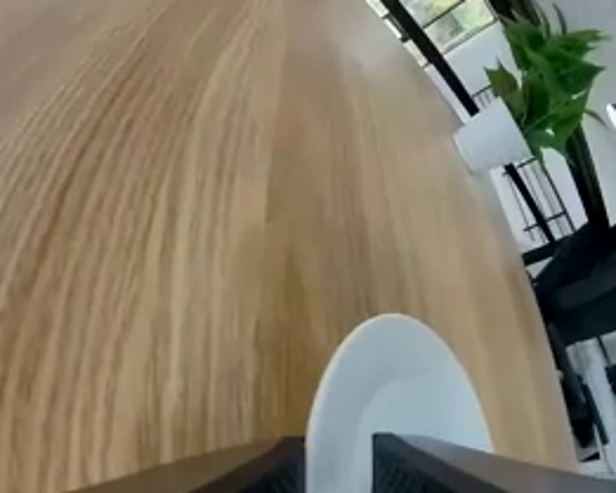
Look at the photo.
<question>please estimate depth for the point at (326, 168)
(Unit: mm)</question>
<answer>It's about 189 mm away.</answer>
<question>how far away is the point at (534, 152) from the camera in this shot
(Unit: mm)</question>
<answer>Looks like 472 mm.</answer>
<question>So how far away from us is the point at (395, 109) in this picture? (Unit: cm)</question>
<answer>Around 33.9 cm.</answer>
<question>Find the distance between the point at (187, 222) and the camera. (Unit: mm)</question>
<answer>That's 110 mm.</answer>
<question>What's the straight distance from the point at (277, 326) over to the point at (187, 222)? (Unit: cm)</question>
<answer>Close to 4.5 cm.</answer>
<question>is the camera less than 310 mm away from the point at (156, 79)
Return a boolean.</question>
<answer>true</answer>
